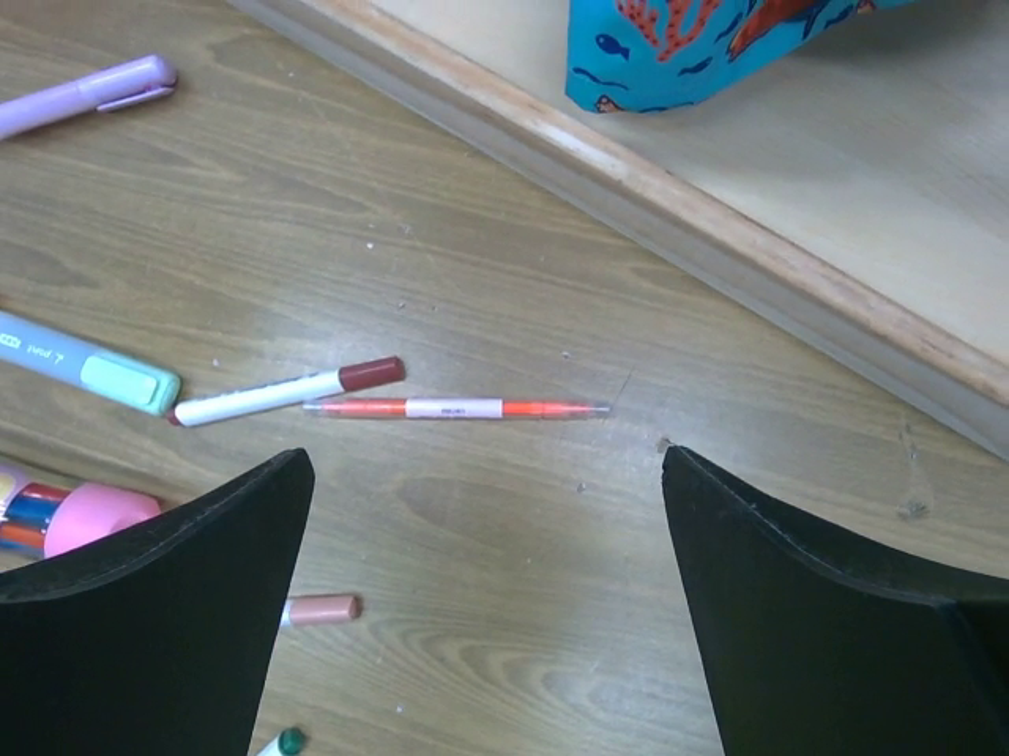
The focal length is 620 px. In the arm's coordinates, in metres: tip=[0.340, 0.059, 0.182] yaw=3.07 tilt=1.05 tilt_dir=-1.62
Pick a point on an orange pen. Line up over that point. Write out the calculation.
Orange pen: at (352, 408)
Where the gripper would land: (512, 477)
Offset right in the image ~ -0.082 m
Offset up in the image ~ 0.035 m
Image right, in the arm's axes = (cos(yaw), sin(yaw)) = (cos(3.07), sin(3.07)) = (-0.997, 0.072)
Image up, in the arm's axes = (-sin(yaw), cos(yaw)) = (-0.072, -0.997)
Move = offset right * image right + offset up * image up = -0.082 * (-0.997, 0.072) + 0.035 * (-0.072, -0.997) = (0.079, -0.041) m
Goal = tip + move = (0.340, 0.059) + (0.079, -0.041) = (0.419, 0.018) m
Distance to move = sqrt(0.079**2 + (-0.041)**2) = 0.089 m
Lined up before the move (within 0.02 m)? 0.089 >= 0.02, so no
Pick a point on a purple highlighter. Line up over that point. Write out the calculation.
Purple highlighter: at (142, 79)
Where the gripper would land: (512, 477)
Offset right in the image ~ -0.199 m
Offset up in the image ~ 0.216 m
Image right, in the arm's axes = (cos(yaw), sin(yaw)) = (cos(3.07), sin(3.07)) = (-0.997, 0.072)
Image up, in the arm's axes = (-sin(yaw), cos(yaw)) = (-0.072, -0.997)
Move = offset right * image right + offset up * image up = -0.199 * (-0.997, 0.072) + 0.216 * (-0.072, -0.997) = (0.183, -0.230) m
Goal = tip + move = (0.340, 0.059) + (0.183, -0.230) = (0.523, -0.171) m
Distance to move = sqrt(0.183**2 + (-0.230)**2) = 0.294 m
Lined up before the move (within 0.02 m)? 0.294 >= 0.02, so no
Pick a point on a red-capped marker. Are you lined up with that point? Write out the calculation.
Red-capped marker: at (363, 377)
Where the gripper would land: (512, 477)
Offset right in the image ~ -0.076 m
Offset up in the image ~ 0.051 m
Image right, in the arm's axes = (cos(yaw), sin(yaw)) = (cos(3.07), sin(3.07)) = (-0.997, 0.072)
Image up, in the arm's axes = (-sin(yaw), cos(yaw)) = (-0.072, -0.997)
Move = offset right * image right + offset up * image up = -0.076 * (-0.997, 0.072) + 0.051 * (-0.072, -0.997) = (0.072, -0.056) m
Goal = tip + move = (0.340, 0.059) + (0.072, -0.056) = (0.412, 0.003) m
Distance to move = sqrt(0.072**2 + (-0.056)**2) = 0.091 m
Lined up (within 0.02 m)? 0.091 >= 0.02, so no
